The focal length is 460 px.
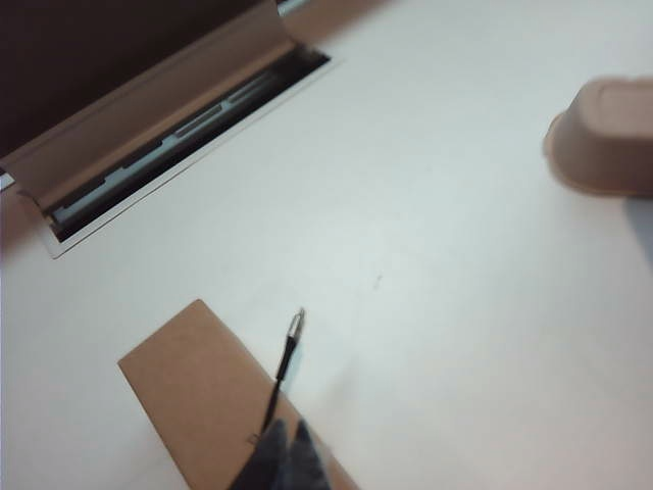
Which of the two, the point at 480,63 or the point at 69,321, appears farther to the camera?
the point at 480,63

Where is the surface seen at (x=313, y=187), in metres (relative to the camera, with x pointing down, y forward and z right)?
(-0.058, 0.455, -0.021)

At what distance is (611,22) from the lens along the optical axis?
20.41 inches

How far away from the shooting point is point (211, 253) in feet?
1.409

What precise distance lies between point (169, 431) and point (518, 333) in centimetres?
24.0

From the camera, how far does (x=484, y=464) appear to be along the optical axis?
11.37 inches

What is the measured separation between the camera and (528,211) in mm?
391

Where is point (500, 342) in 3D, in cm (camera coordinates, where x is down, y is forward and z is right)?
(6.8, 33.1, 11.8)

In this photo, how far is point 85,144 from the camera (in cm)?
52.7

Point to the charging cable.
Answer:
(285, 363)

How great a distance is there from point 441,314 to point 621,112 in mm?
218

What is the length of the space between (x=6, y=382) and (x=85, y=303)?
0.086 m

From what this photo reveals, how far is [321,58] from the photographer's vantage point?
58.3cm

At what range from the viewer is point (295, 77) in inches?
22.43

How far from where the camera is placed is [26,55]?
0.472 meters

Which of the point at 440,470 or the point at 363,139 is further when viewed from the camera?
the point at 363,139

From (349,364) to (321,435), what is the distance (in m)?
0.052
